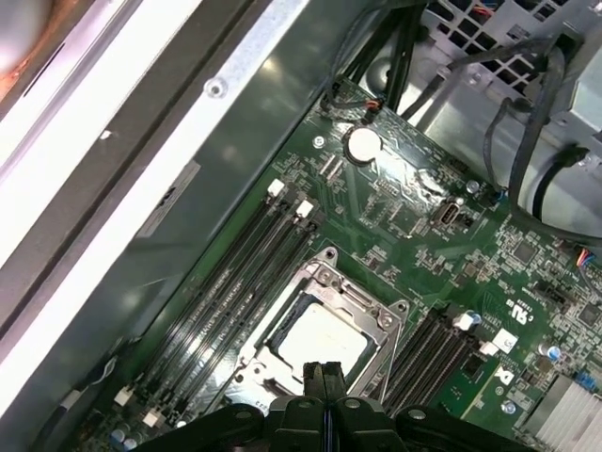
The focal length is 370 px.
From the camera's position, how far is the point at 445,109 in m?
0.251

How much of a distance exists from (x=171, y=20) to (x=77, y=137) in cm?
10.1

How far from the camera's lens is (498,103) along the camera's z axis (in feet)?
0.823

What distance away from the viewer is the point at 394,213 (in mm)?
234

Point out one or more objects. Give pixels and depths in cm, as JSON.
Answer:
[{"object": "green motherboard", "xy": [423, 236], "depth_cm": 23.5}]

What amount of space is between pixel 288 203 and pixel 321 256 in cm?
4.0

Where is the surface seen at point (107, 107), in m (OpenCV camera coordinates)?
(-0.129, -0.083, 0.249)

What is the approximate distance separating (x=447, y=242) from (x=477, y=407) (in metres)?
0.106

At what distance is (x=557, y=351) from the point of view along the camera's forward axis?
23.3 cm

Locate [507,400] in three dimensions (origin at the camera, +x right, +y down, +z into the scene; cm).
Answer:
(13.2, 10.8, 23.5)

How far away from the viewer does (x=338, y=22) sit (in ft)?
0.550

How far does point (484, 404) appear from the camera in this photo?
0.768 ft

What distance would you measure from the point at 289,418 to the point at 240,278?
0.439ft

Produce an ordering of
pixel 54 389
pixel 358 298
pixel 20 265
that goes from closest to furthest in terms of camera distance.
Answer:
pixel 20 265
pixel 54 389
pixel 358 298

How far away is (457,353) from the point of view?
8.98 inches

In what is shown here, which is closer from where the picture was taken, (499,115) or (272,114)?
(272,114)

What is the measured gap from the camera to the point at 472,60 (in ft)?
0.781

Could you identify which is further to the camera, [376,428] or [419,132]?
[419,132]
